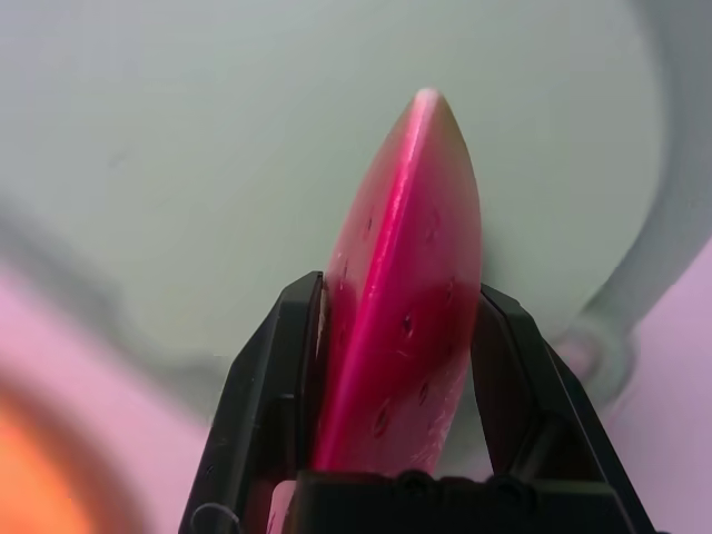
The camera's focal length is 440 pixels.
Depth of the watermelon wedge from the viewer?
I'd estimate 84 millimetres.
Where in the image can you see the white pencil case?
This photo doesn't show any white pencil case.
